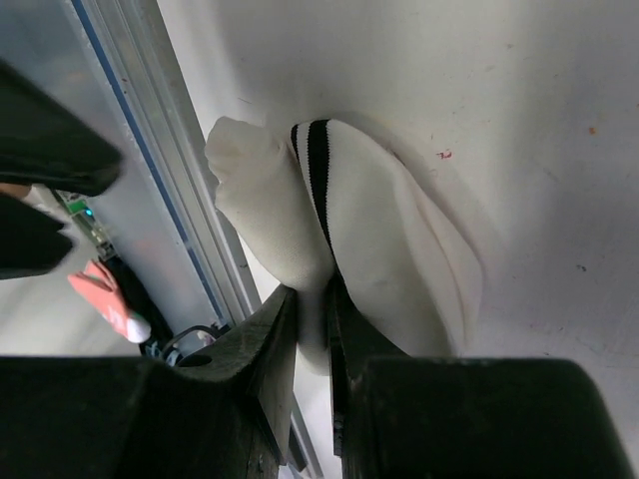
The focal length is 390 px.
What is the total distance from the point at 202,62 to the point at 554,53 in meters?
0.121

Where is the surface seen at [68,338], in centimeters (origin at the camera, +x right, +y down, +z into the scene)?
(-62.4, 24.4, 93.4)

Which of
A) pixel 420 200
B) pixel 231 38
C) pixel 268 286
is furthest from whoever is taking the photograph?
pixel 268 286

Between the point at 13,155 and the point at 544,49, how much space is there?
0.295 ft

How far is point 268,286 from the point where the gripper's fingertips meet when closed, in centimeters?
7.6

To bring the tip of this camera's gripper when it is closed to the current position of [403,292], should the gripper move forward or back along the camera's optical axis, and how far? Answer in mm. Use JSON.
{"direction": "back", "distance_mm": 43}

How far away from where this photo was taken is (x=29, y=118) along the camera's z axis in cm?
6.6

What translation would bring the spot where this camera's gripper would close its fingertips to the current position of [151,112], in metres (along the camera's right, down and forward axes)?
(-0.088, -0.085, 0.057)

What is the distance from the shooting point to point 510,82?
2.73 inches

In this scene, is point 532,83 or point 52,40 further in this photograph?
point 52,40

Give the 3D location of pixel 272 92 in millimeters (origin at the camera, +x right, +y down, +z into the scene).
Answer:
(-17, -45, 122)

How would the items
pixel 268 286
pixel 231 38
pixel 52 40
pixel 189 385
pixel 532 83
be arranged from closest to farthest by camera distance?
pixel 189 385
pixel 532 83
pixel 231 38
pixel 268 286
pixel 52 40

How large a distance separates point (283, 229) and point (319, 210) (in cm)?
1.8

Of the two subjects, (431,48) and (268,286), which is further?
(268,286)

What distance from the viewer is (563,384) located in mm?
32

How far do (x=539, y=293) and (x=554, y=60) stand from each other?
0.050m

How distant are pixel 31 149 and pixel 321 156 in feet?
0.202

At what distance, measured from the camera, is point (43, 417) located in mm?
31

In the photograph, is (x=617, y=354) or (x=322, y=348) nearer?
(x=617, y=354)

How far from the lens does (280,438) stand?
0.098 m

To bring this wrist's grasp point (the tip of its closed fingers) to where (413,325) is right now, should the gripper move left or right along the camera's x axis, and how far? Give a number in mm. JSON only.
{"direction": "right", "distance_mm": 29}

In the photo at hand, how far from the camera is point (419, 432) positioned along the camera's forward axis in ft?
0.098

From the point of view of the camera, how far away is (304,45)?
102 millimetres

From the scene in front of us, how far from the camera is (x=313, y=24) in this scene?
0.314 ft

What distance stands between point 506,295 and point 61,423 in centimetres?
9.2

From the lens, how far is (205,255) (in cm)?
27.4

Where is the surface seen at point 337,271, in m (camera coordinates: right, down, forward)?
(0.003, 0.012, 0.132)
